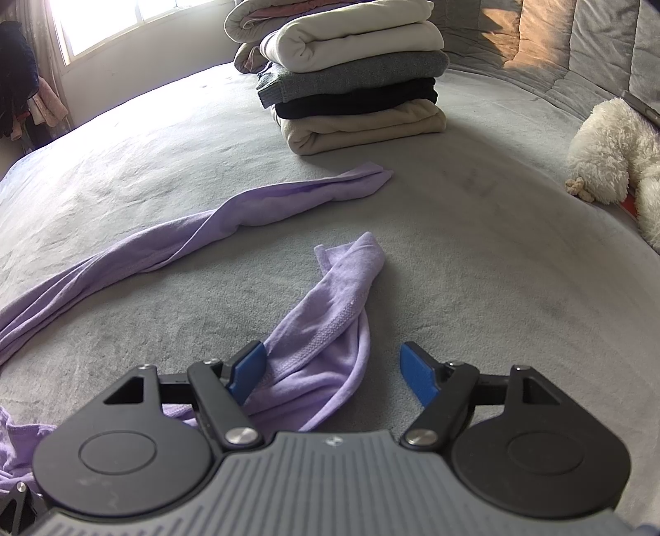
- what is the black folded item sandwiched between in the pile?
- a grey folded item above and a cream one below
- Given the spot at (304, 113) and the bed at (474, 256), return the one farther from the camera. Tell me briefly.
- The spot at (304, 113), by depth.
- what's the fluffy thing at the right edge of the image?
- a curly-haired white dog or plush dog
- What is the true 3D distance from the point at (124, 256) to the bed at (474, 256)? Tell me briefly.
- Estimated: 27.7 cm.
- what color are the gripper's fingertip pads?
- The fingertip pads are blue.
